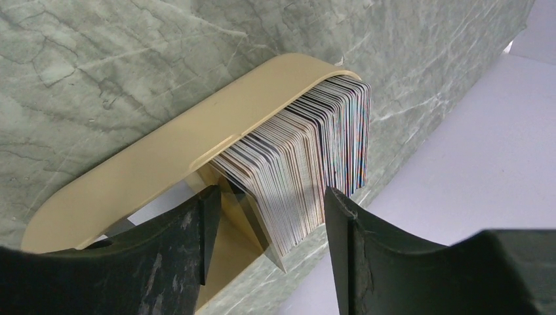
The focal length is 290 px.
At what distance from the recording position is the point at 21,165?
0.369 ft

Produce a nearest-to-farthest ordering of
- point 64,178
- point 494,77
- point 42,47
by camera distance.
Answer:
point 42,47
point 64,178
point 494,77

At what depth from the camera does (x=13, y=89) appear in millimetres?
99

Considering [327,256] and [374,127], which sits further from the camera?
[327,256]

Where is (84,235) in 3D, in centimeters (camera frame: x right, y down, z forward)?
(-7.2, 2.9, 10.2)

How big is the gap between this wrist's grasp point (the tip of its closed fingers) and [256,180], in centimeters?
2.9

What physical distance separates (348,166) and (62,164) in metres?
0.140

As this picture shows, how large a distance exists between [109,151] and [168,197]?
0.042m

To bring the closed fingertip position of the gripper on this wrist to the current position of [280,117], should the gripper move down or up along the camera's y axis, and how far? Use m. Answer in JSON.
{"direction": "up", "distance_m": 0.037}

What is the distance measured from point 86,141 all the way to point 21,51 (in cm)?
4.0

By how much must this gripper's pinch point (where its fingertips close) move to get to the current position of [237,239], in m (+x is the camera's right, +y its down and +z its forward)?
(-0.024, 0.035, 0.034)

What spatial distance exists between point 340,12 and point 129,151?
15.0cm

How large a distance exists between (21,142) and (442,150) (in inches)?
20.80

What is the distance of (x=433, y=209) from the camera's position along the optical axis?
1.453 ft

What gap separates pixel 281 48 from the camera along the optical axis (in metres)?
0.167

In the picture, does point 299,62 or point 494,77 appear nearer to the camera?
point 299,62

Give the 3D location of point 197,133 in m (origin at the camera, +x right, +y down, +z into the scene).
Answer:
(-0.038, -0.010, 0.125)

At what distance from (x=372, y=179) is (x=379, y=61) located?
0.179m

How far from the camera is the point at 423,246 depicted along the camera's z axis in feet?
0.224

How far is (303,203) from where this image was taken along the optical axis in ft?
0.500

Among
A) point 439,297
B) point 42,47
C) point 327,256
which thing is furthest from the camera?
point 327,256

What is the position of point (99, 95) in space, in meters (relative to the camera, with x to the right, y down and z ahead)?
(-0.077, -0.025, 0.117)

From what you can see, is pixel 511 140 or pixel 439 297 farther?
pixel 511 140

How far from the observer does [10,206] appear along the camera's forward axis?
0.117 m

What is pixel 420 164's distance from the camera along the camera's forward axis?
1.591ft

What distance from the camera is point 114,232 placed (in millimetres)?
110

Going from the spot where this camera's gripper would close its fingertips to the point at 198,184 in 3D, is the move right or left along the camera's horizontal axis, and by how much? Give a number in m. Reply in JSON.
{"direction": "left", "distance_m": 0.044}
